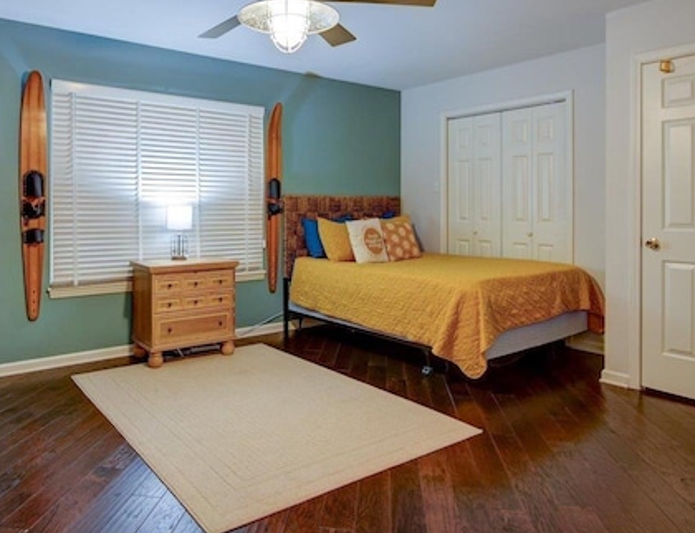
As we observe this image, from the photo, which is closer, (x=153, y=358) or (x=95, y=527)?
(x=95, y=527)

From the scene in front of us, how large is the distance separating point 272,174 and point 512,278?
2.30 meters

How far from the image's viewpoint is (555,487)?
7.93 feet

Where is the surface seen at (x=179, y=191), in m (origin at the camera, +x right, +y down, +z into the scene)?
(-1.42, -0.64, 4.22)

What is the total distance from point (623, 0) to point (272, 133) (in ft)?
9.30

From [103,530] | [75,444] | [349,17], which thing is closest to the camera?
[103,530]

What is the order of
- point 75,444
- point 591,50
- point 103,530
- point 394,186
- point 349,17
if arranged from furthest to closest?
point 394,186, point 591,50, point 349,17, point 75,444, point 103,530

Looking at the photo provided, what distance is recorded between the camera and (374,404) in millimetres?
3243

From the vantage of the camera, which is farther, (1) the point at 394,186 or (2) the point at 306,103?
(1) the point at 394,186

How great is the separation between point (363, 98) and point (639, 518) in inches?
173

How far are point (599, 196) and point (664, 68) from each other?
1.25 m

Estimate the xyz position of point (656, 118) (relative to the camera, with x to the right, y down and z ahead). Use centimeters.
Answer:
(194, -96, 349)

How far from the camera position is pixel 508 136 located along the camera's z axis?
501cm

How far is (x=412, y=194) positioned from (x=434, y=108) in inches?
37.7

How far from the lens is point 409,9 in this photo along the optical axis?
3.29m

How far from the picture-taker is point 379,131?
18.7 ft

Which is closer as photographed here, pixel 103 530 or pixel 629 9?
pixel 103 530

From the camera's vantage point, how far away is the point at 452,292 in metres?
3.50

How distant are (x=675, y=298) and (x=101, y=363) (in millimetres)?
3949

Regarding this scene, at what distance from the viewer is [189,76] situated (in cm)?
419

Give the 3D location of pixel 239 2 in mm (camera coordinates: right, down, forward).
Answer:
(-684, -1667, 3087)

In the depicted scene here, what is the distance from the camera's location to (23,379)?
11.2 ft

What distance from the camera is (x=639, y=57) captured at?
11.5 feet
